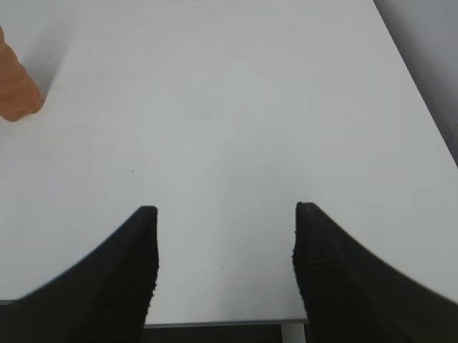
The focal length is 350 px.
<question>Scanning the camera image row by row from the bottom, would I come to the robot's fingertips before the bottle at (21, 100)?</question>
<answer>yes</answer>
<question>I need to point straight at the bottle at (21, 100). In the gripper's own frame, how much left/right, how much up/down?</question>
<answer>9.5 inches left; 1.6 inches down</answer>
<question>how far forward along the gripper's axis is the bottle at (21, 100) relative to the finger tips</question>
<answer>approximately 12.8 inches</answer>
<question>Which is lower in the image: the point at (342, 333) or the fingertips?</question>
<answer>the point at (342, 333)</answer>
